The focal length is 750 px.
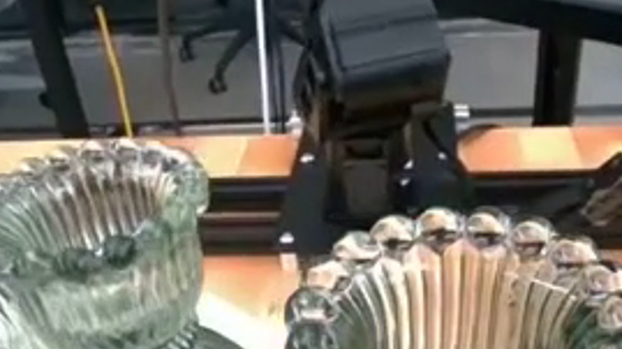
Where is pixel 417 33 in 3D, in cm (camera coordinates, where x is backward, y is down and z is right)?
(-43.2, -7.9, 6.1)

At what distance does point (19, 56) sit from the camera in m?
3.13

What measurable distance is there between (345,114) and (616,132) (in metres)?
0.30

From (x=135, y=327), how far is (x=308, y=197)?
39.8 cm

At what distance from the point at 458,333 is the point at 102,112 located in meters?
2.67

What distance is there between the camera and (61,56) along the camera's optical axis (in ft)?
7.47

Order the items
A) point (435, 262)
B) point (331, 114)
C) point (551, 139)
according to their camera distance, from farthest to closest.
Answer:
point (551, 139), point (331, 114), point (435, 262)

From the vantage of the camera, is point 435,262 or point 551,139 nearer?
point 435,262

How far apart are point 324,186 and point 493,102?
211.8 cm

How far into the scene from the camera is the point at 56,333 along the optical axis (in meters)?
0.13

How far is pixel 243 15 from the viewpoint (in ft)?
10.96

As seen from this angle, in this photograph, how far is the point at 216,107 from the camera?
2.80 m

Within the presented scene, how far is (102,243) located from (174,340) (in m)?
0.03

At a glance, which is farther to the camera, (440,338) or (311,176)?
(311,176)

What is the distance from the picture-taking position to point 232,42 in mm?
3204

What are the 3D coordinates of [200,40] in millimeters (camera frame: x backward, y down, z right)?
(-3353, -569, -469)

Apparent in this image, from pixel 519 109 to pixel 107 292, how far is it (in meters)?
2.48

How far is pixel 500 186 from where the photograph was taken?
1.760 ft

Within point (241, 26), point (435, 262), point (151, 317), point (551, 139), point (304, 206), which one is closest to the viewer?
point (435, 262)

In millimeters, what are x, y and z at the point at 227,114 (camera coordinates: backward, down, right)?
(-2741, -208, -290)

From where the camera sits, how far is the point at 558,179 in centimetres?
53.6

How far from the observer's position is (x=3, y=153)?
692 millimetres

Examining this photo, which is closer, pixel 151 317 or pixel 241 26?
pixel 151 317
